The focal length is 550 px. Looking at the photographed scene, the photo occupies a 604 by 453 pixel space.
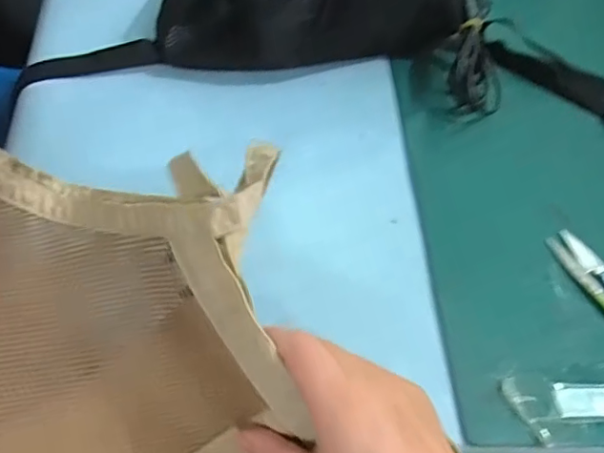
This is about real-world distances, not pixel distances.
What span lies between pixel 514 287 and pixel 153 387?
27.7 cm

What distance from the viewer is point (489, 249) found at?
1.462 ft

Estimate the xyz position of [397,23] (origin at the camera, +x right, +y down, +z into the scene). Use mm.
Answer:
(84, -183, 513)

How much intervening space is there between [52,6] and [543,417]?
1.747 ft

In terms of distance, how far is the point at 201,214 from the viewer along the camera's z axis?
0.285 metres

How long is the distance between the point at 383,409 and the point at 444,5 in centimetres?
37.6

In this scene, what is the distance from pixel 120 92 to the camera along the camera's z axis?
47.9cm

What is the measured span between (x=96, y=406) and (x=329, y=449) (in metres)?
0.150

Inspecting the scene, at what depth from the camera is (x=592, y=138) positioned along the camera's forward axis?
0.517 meters

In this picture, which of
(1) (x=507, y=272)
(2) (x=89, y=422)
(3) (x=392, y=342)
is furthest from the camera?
(1) (x=507, y=272)

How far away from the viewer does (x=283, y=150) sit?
0.480m

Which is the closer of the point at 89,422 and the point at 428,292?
the point at 89,422

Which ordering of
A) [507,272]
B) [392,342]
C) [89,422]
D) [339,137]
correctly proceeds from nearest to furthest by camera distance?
[89,422] < [392,342] < [507,272] < [339,137]

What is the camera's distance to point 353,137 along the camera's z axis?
48.8 cm

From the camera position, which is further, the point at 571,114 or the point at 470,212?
the point at 571,114

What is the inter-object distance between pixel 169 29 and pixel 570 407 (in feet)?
1.421

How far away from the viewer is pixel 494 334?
40.4cm

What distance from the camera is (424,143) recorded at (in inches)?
19.34

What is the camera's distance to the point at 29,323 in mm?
344

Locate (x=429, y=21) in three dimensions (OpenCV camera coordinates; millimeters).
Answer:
(113, -184, 515)

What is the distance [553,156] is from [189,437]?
0.386 metres

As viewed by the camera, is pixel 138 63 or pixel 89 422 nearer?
pixel 89 422

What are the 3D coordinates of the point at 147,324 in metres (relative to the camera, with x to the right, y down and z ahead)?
(-0.098, 0.062, 0.336)
